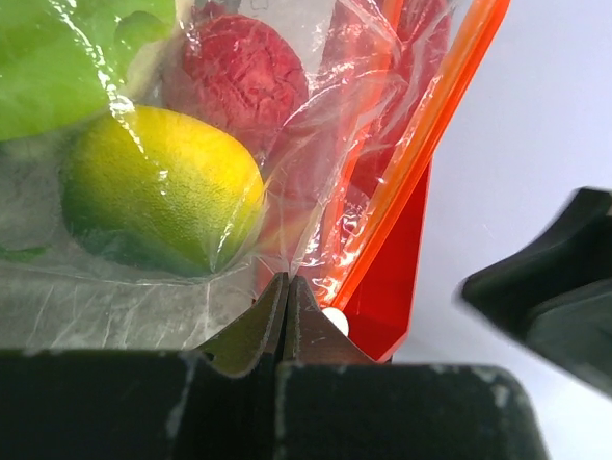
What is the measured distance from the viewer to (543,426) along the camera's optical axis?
2.231 ft

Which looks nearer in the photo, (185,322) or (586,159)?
(185,322)

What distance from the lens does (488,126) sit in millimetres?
766

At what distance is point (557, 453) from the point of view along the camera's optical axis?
669 millimetres

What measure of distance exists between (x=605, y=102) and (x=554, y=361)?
716 millimetres

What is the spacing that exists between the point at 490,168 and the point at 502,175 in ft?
0.081

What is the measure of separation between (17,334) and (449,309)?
2.334 ft

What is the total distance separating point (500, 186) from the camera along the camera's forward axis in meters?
0.746

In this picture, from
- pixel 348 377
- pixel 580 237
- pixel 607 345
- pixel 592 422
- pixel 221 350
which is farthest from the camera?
pixel 592 422

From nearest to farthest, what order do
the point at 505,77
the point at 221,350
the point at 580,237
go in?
1. the point at 221,350
2. the point at 580,237
3. the point at 505,77

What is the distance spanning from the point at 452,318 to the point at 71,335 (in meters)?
0.685

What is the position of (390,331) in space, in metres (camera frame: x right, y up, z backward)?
(0.115, -0.139, -0.554)

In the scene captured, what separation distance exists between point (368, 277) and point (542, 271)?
1.239 feet

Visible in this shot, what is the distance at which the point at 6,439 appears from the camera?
0.029 m

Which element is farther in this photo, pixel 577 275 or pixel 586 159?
pixel 586 159

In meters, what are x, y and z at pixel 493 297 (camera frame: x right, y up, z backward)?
(0.090, -0.032, -0.194)

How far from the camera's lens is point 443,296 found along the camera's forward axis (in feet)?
2.541

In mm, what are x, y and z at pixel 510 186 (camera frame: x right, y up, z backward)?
(373, 79, -737)

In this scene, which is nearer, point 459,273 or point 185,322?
point 185,322

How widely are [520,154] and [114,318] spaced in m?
0.730

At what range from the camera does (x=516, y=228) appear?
72.6cm

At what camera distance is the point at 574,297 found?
16.1 cm

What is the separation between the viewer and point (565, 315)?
155 mm
